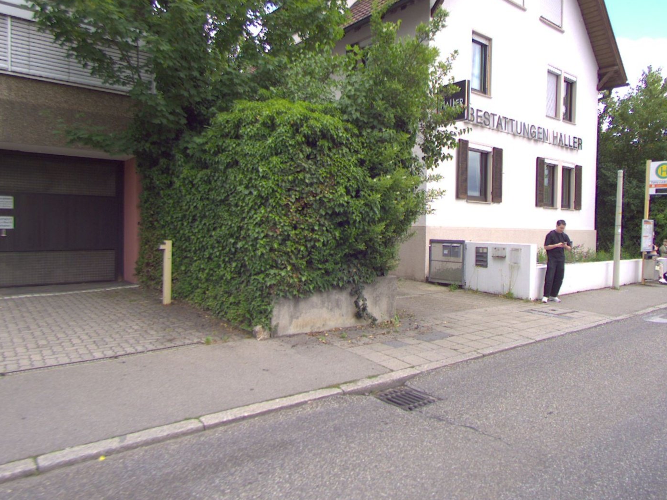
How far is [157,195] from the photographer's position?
9650 mm

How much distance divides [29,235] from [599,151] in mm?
19203

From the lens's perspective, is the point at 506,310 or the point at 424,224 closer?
the point at 506,310

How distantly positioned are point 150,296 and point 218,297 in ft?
6.74

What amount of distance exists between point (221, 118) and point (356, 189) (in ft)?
7.79

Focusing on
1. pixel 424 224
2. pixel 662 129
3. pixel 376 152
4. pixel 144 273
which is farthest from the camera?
pixel 662 129

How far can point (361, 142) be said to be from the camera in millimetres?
6762

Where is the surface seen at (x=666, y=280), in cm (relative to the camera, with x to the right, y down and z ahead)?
(994, 86, 1403)

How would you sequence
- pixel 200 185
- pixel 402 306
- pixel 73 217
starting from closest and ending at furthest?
pixel 200 185, pixel 402 306, pixel 73 217

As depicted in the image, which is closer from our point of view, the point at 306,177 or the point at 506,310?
the point at 306,177

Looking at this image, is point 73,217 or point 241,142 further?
point 73,217

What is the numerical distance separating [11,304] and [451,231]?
9985 mm

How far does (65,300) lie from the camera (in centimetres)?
829

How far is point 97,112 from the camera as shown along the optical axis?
949 cm

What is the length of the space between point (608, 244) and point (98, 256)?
62.3 feet

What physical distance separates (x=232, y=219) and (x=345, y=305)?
2020 millimetres

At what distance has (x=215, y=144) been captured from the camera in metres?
7.62

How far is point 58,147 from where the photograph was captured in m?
9.73

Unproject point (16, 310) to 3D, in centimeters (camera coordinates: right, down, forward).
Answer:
(-482, 88, 743)

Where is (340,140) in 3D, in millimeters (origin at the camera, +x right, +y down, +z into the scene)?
(98, -1496, 6739)

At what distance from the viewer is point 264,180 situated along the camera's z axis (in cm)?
622

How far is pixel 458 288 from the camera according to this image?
1125cm

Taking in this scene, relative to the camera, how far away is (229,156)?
7.08 meters
